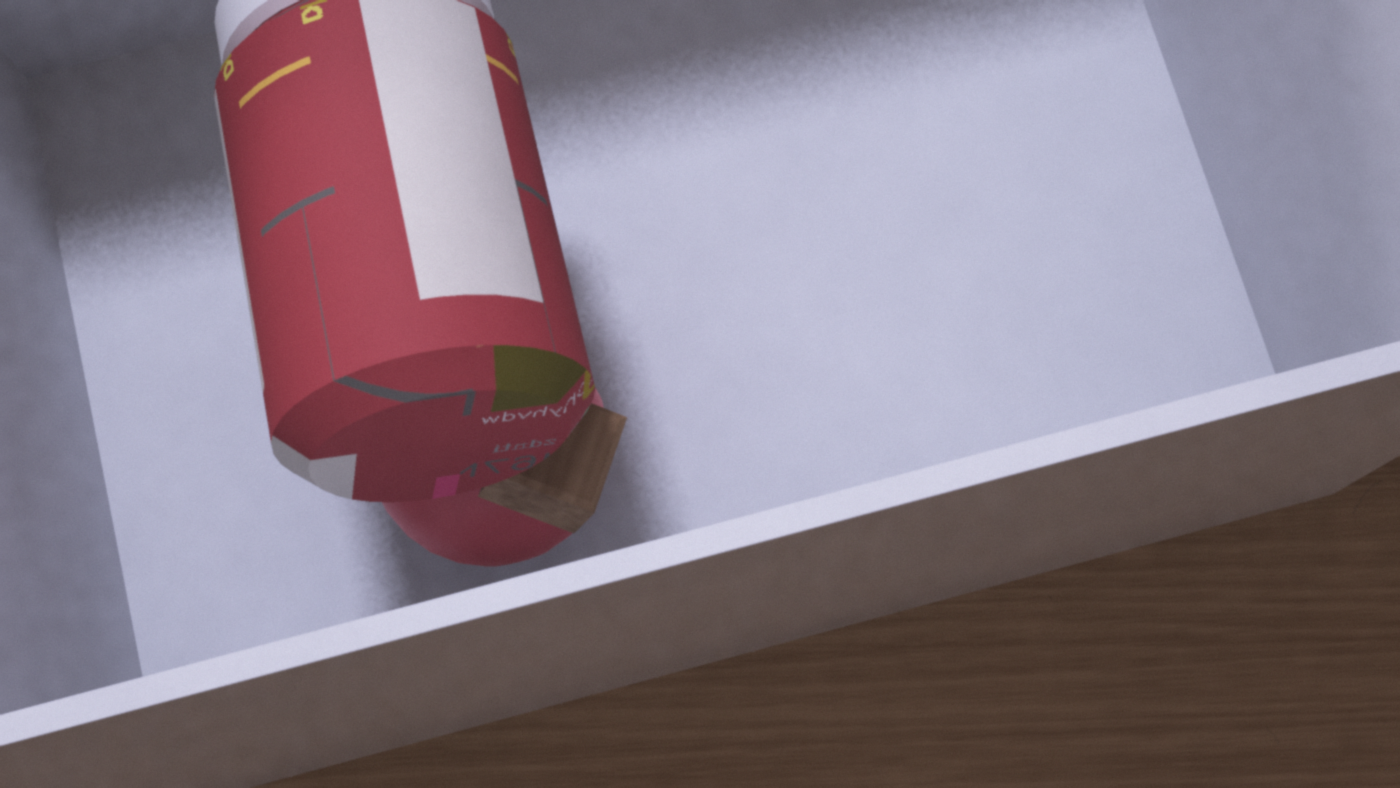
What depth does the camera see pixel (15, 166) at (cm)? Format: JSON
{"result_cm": 45.5}
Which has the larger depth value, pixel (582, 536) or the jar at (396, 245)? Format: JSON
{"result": "pixel (582, 536)"}
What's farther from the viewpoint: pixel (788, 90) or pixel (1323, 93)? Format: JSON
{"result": "pixel (788, 90)"}
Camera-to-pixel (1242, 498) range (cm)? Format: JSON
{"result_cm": 41.2}
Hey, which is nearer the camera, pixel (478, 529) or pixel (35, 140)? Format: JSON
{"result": "pixel (478, 529)"}
